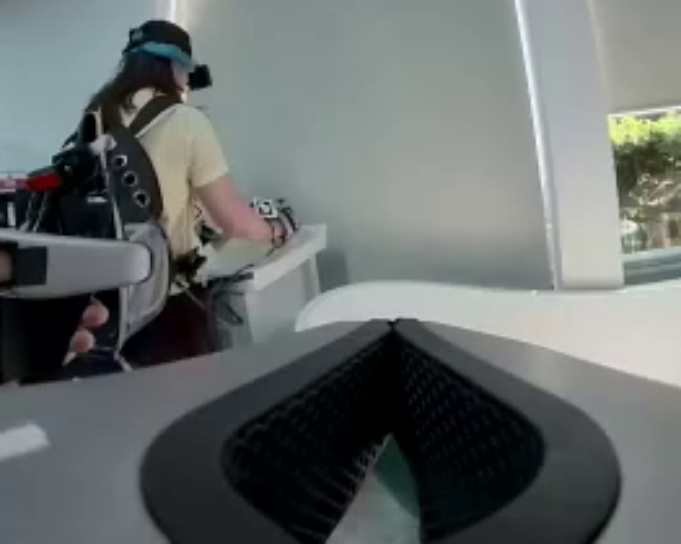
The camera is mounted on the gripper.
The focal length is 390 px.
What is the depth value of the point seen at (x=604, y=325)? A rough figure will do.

Close to 112 centimeters.

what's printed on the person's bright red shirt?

the shirt is actually pale yellow, not bright red.

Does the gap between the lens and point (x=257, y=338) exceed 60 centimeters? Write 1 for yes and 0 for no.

1

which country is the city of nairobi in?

nairobi is in kenya.

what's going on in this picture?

a person with long hair, a cap and a harness-like backpack stands by a white surface in a pale room, with black gripper fingers in the foreground.

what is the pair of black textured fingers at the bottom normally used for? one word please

gripping

